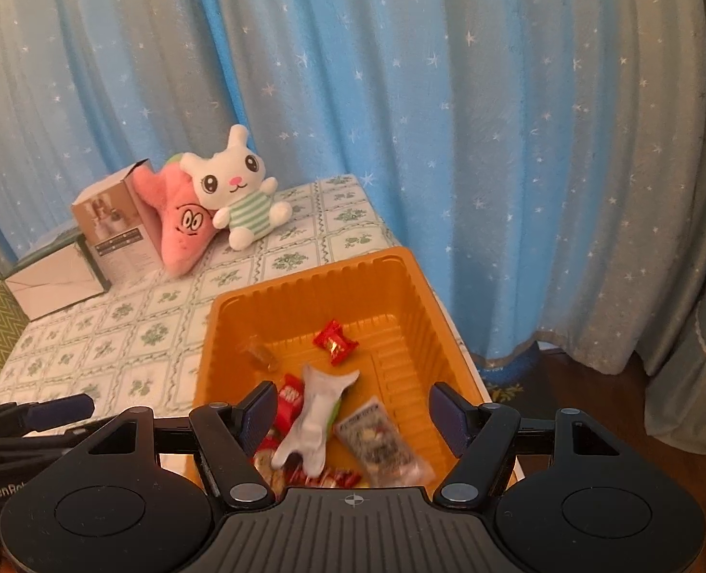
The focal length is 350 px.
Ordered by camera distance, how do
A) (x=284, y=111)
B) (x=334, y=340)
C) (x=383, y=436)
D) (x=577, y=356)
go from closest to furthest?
(x=383, y=436)
(x=334, y=340)
(x=284, y=111)
(x=577, y=356)

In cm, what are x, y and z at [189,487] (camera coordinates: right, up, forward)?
(-3.0, -3.6, 5.4)

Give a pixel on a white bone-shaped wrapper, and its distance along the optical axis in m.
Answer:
(316, 413), 0.272 m

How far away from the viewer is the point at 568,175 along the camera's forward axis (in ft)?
2.375

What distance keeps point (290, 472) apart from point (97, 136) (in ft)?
3.187

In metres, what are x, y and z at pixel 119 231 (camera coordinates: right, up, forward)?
(-0.408, 0.101, 0.532)

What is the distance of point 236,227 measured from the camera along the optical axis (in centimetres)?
53.4

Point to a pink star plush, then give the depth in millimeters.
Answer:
(184, 230), 542 millimeters

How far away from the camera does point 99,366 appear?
40.8cm

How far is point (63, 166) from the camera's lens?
0.733m

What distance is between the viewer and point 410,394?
30.1 cm

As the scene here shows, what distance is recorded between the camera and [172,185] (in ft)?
1.754

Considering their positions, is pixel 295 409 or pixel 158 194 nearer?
pixel 295 409

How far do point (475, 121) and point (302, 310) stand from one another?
1.771 feet

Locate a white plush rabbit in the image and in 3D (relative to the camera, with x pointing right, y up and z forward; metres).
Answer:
(237, 186), at (-0.175, 0.152, 0.514)

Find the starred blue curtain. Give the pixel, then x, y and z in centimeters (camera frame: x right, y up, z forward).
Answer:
(451, 138), at (20.7, 31.4, 70.1)

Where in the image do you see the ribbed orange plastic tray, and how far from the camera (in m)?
(405, 278), 0.341 m

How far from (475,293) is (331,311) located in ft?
2.165

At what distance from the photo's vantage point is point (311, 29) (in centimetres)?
54.4

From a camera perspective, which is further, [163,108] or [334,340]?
[163,108]

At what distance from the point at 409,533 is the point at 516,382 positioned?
119.7 cm

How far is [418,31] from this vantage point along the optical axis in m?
0.558

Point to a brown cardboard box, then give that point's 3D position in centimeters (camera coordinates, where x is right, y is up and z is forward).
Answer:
(119, 225), at (-40.4, 11.0, 52.5)
